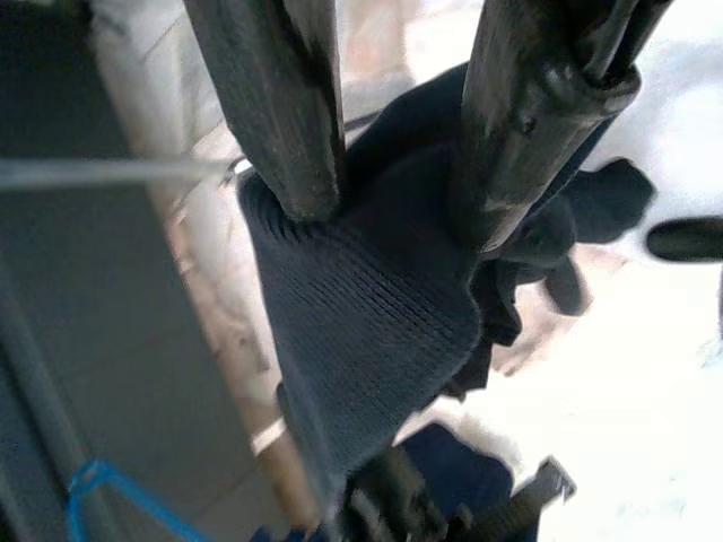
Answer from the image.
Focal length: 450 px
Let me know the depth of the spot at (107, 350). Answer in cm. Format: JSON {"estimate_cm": 85.4}
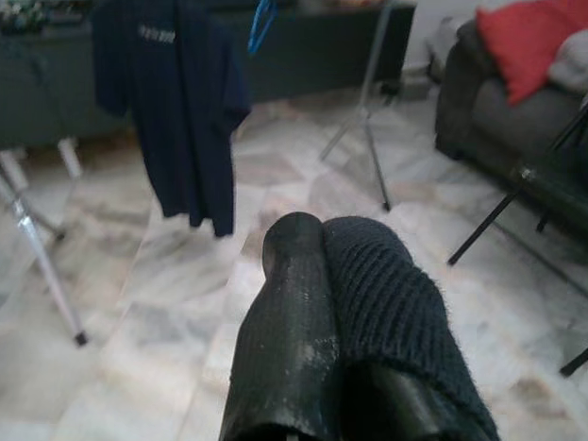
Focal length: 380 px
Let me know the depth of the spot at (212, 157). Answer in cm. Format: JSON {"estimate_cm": 94.8}
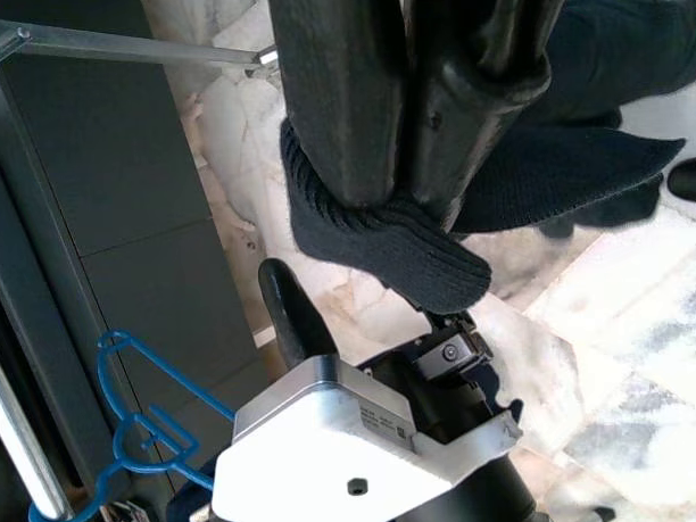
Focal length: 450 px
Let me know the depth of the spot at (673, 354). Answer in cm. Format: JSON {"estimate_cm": 76.2}
